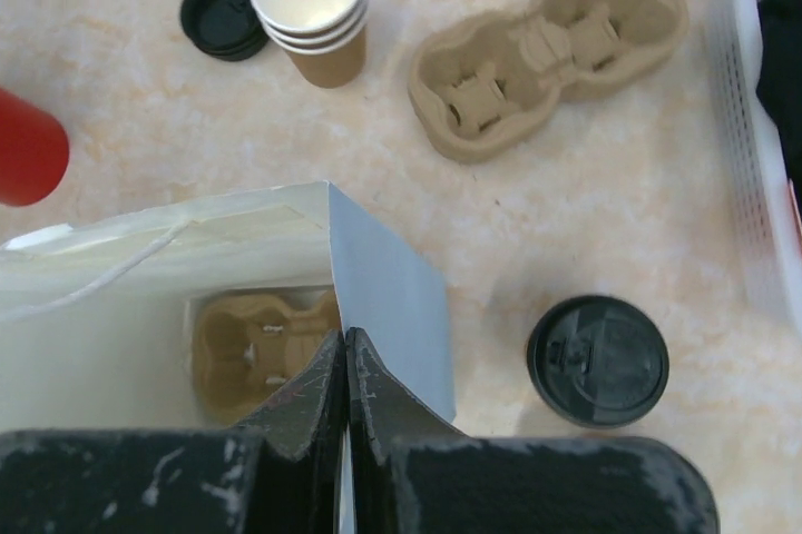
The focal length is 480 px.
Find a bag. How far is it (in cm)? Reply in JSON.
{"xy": [39, 339], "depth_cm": 27.4}
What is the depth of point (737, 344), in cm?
39.7
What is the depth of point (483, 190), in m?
0.438
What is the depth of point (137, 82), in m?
0.495
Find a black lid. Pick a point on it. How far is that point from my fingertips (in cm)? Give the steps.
Where the fingertips would meet: pixel (347, 336), depth ~ 14.9 cm
Black lid: pixel (597, 353), depth ~ 31.6 cm
Ahead = object depth - fingertip depth = 31.6 - 14.9 = 16.7 cm
Right of the fingertips ~ 16.0 cm
Down from the fingertips ~ 3.4 cm
Distance = sqrt(ahead**2 + right**2 + down**2) = sqrt(16.7**2 + 16.0**2 + 3.4**2) = 23.4 cm
